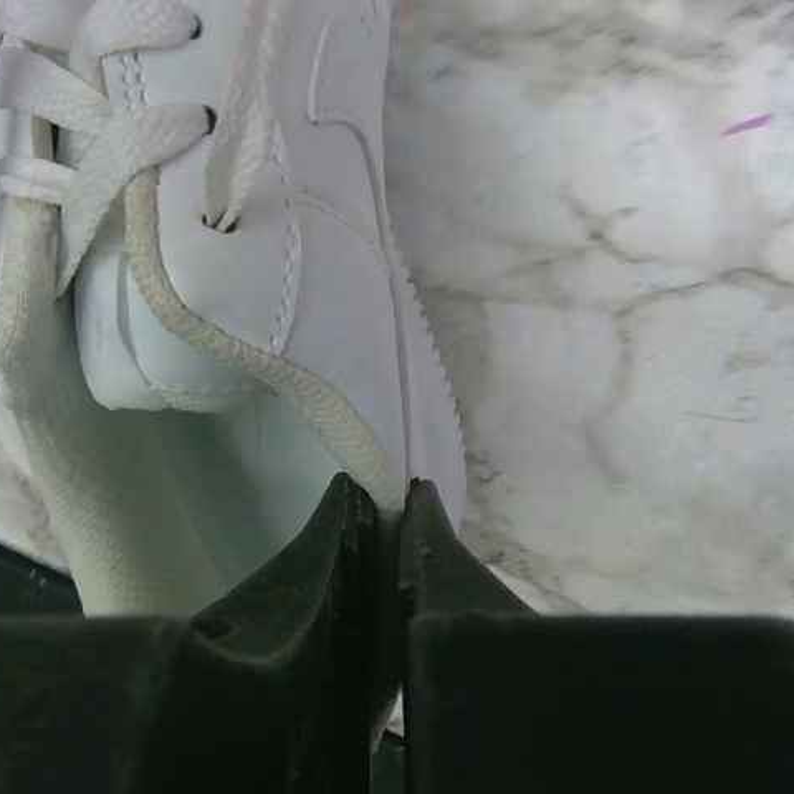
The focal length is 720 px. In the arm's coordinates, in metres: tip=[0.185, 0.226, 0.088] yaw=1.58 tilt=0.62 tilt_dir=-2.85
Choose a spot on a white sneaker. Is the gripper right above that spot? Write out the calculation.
White sneaker: pixel (162, 78)
Going straight down, the gripper lands at: (451, 395)
Gap right in the picture: about -0.036 m
Gap up in the picture: about 0.079 m
Picture right, in the arm's axes = (cos(yaw), sin(yaw)) = (cos(1.58), sin(1.58)) = (-0.009, 1.000)
Picture up, in the arm's axes = (-sin(yaw), cos(yaw)) = (-1.000, -0.009)
Move = gap right * picture right + gap up * picture up = -0.036 * (-0.009, 1.000) + 0.079 * (-1.000, -0.009) = (-0.079, -0.037) m
Goal = tip + move = (0.185, 0.226) + (-0.079, -0.037) = (0.106, 0.189) m
Length of the move = sqrt((-0.079)^2 + (-0.037)^2) = 0.087 m
Lined up (within 0.02 m)? 0.087 >= 0.02, so no
